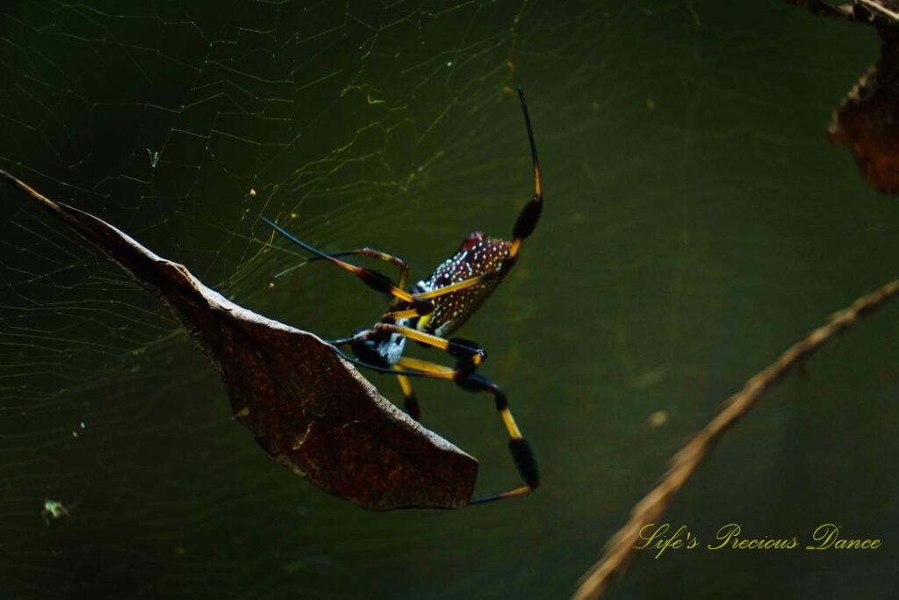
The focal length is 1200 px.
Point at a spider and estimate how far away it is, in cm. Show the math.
Position in the image: (444, 317)
Edge pixels: (473, 501), (520, 87)
Size in the image = sqrt((520 - 473)**2 + (501 - 87)**2) = 417 px
Real size ~ 7.5 cm
Depth = focal length * real size / size in the image = 1200 * 7.5 / 417 = 21.6 cm
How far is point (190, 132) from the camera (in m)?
0.187
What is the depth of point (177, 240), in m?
0.190
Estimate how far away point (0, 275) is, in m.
0.182
